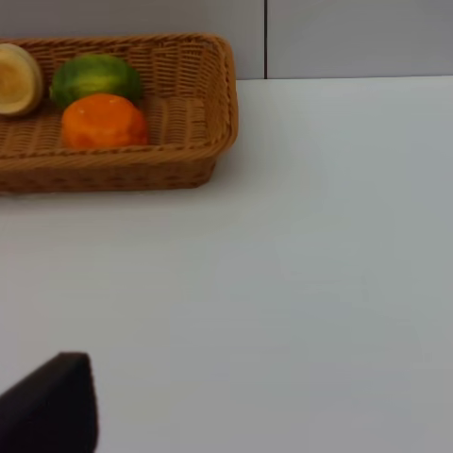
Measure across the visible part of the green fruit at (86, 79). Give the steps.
Physical span ≈ 8.1 cm
Edge pixels: (52, 83), (138, 75)
Span in the image = sqrt((138 - 52)^2 + (83 - 75)^2) = 86 px
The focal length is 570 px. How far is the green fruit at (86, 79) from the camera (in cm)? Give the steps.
Distance = focal length * physical span / span in the image = 570 * 8.1 / 86 = 53.7 cm
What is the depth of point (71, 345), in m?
0.423
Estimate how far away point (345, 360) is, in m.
0.418
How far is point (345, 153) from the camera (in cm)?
58.9
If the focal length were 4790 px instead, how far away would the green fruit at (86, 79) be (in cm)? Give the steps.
Distance = focal length * physical span / span in the image = 4790 * 8.1 / 86 = 451.2 cm
